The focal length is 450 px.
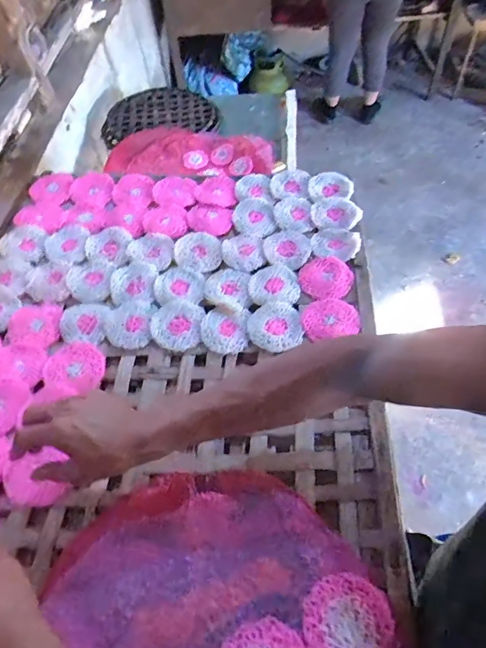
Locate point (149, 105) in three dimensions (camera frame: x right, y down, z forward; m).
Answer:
(-0.316, -0.738, 1.521)

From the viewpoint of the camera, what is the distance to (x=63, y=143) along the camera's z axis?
129.5 centimetres

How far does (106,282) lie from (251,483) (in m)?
0.370

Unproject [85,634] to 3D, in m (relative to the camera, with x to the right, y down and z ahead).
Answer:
(-0.146, 0.287, 0.416)

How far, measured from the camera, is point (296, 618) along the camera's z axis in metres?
0.418

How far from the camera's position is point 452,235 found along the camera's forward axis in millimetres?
1942

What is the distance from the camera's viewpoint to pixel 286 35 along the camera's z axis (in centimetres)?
246.9

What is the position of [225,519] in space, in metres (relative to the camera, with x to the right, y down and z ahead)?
(-0.018, 0.207, 0.479)

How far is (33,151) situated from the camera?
1.321 m

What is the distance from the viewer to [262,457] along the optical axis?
52.4 centimetres

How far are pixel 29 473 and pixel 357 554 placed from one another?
346mm

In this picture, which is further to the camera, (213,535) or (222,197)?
(222,197)

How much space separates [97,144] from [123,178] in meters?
0.943

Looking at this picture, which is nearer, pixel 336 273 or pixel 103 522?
pixel 103 522

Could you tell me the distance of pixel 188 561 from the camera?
1.490ft

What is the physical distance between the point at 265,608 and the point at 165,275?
45.5 centimetres

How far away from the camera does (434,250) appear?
1.921m

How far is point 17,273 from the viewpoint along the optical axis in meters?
0.687

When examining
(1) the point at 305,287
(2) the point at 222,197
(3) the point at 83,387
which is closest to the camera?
(3) the point at 83,387

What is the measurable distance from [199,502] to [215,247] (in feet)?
1.246

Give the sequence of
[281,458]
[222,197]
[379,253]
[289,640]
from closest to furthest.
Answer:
[289,640] → [281,458] → [222,197] → [379,253]

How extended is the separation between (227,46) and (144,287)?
2.138 metres
